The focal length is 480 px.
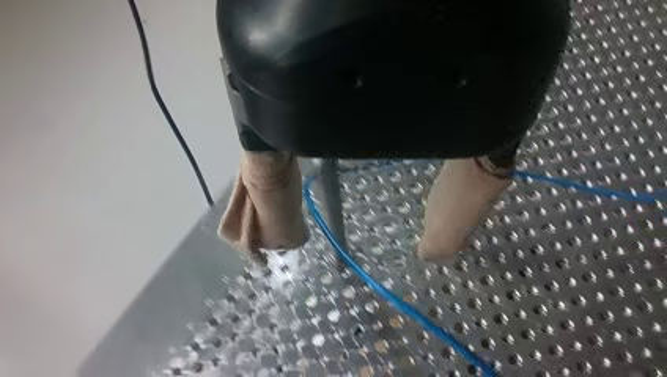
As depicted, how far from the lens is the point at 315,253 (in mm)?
361

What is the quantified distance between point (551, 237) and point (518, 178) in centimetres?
5.3

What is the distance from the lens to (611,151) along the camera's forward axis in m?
0.383

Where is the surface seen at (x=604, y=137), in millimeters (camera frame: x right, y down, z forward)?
(215, -53, 389)

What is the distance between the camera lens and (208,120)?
0.430 metres

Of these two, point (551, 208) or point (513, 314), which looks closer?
point (513, 314)

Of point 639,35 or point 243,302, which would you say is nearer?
point 243,302

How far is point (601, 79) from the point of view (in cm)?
41.4

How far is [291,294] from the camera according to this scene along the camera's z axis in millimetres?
349

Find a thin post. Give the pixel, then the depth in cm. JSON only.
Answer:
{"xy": [334, 206], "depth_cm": 27.1}

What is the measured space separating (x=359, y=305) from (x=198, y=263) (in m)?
0.125

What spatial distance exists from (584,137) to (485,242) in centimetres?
12.7

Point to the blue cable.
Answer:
[368,283]

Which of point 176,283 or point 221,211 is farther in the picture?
point 221,211

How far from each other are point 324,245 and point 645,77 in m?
0.315

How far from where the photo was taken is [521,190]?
0.372 meters

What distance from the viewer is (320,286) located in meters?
0.350

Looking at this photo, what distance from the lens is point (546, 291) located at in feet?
1.114

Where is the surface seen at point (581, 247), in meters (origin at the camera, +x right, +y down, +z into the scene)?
(0.177, 0.032, 0.351)
